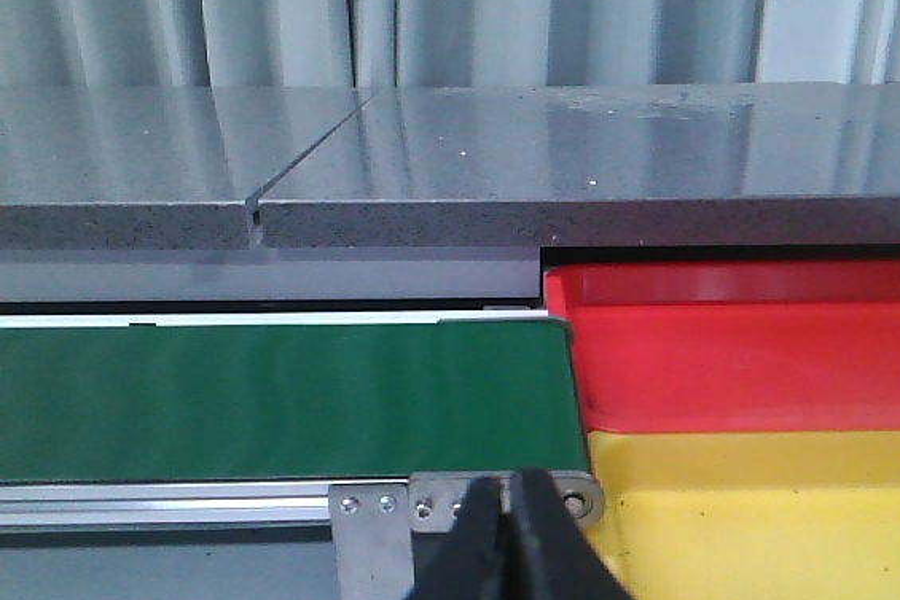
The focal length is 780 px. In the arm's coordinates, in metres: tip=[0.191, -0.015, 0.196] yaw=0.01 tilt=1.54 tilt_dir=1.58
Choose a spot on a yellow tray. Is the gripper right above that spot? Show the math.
Yellow tray: pixel (833, 568)
Spot straight below the gripper: below the picture
Error right in the picture ~ 0.136 m
Error up in the picture ~ 0.200 m
Picture right, in the arm's axes = (cos(yaw), sin(yaw)) = (cos(0.01), sin(0.01)) = (1.000, 0.010)
Picture up, in the arm's axes = (-sin(yaw), cos(yaw)) = (-0.010, 1.000)
Move = error right * picture right + error up * picture up = 0.136 * (1.000, 0.010) + 0.200 * (-0.010, 1.000) = (0.134, 0.201) m
New position = tip + move = (0.191, -0.015) + (0.134, 0.201) = (0.325, 0.186) m
Distance to move = sqrt(0.134**2 + 0.201**2) = 0.242 m
Lined up (within 0.02 m)? 0.242 >= 0.02, so no
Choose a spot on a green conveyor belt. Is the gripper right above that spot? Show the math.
Green conveyor belt: pixel (125, 403)
Spot straight below the gripper: below the picture
Error right in the picture ~ -0.195 m
Error up in the picture ~ 0.243 m
Picture right, in the arm's axes = (cos(yaw), sin(yaw)) = (cos(0.01), sin(0.01)) = (1.000, 0.010)
Picture up, in the arm's axes = (-sin(yaw), cos(yaw)) = (-0.010, 1.000)
Move = error right * picture right + error up * picture up = -0.195 * (1.000, 0.010) + 0.243 * (-0.010, 1.000) = (-0.197, 0.241) m
New position = tip + move = (0.191, -0.015) + (-0.197, 0.241) = (-0.006, 0.226) m
Distance to move = sqrt((-0.197)**2 + 0.241**2) = 0.311 m
Lined up (within 0.02 m)? 0.311 >= 0.02, so no
